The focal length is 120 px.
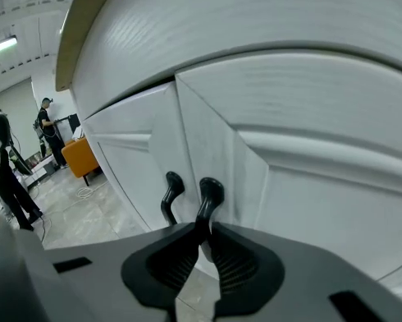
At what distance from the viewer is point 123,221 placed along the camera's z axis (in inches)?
29.28

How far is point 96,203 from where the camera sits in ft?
3.07

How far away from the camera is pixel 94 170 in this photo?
59.37 inches

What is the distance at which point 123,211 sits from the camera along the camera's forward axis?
83.3 cm

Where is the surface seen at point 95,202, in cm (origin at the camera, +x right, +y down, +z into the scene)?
(-101.3, 39.3, 94.9)

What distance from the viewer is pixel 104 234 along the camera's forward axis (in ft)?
2.13

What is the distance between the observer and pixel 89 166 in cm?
121.7

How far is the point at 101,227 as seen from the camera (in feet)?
2.31

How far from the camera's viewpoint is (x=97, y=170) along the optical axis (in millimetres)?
1529

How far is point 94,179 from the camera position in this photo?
1340 mm
